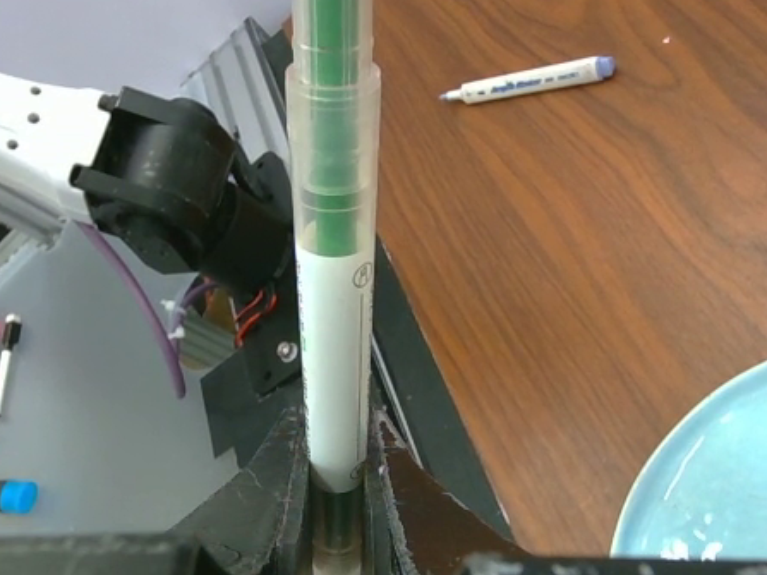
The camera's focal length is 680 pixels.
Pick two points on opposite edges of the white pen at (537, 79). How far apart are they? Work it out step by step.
Actual span ≈ 11.2 cm
Opposite edges: (440, 98), (615, 65)
Apparent span = √((615 - 440)² + (98 - 65)²) = 178 px
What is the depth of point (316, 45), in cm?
7.0
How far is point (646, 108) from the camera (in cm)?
35.3
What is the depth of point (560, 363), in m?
0.33
